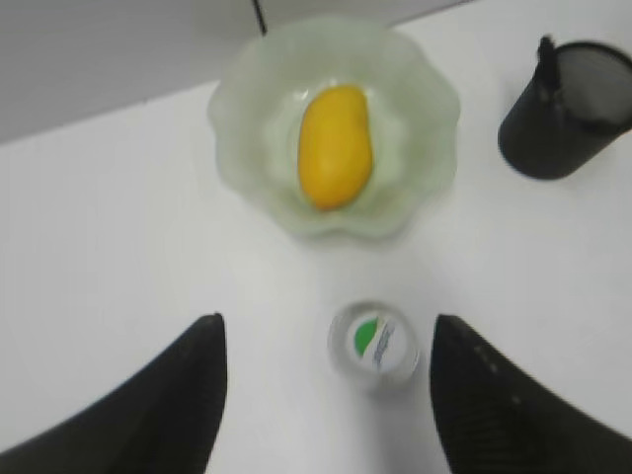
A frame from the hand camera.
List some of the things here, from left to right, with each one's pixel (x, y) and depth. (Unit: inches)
1. pale green bowl: [256, 111]; 17.7 in
2. yellow fruit: [335, 158]; 15.9 in
3. black mug: [577, 101]; 14.1 in

